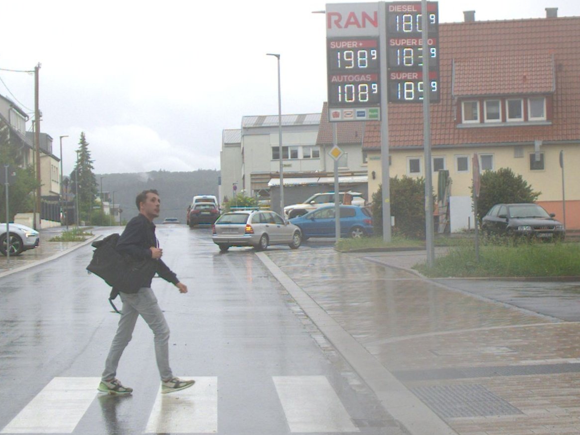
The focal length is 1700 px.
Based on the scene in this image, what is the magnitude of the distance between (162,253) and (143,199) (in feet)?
1.58

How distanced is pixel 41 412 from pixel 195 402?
1.31 metres

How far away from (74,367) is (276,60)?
822 cm

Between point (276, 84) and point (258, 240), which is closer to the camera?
point (276, 84)

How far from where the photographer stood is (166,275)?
14.5 m

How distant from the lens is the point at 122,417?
14.2 metres

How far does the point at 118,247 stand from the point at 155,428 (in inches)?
59.9

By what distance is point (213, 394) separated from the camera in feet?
46.7

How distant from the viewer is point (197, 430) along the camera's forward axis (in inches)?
470

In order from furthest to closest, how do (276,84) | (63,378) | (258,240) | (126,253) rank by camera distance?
1. (258,240)
2. (63,378)
3. (126,253)
4. (276,84)

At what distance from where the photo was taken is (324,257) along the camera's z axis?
28.6 ft

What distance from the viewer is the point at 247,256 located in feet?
192

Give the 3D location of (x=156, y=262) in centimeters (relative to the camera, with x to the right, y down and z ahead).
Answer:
(-111, 37, 1413)

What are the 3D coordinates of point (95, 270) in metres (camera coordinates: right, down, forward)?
(-1.60, 0.43, 13.96)

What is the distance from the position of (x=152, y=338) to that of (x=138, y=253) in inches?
28.2

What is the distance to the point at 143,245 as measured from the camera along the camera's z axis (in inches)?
555

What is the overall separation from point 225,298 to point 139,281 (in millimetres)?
44533

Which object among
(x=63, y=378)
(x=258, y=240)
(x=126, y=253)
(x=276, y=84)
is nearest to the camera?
(x=276, y=84)

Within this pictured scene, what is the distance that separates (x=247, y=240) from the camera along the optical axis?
58.4 meters

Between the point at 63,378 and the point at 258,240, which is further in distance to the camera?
the point at 258,240

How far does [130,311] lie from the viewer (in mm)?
14228

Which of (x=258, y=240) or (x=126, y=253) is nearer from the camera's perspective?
(x=126, y=253)

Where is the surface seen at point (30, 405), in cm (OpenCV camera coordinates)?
(-203, 147, 1324)
